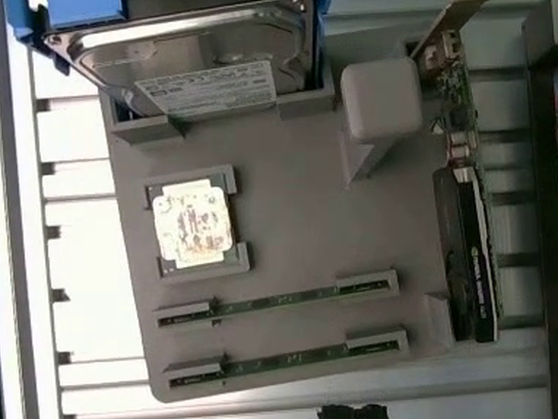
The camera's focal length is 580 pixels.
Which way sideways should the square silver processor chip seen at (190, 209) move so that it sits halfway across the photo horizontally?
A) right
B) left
A

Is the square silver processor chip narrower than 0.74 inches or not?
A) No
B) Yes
A

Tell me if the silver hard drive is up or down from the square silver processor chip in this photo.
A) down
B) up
B

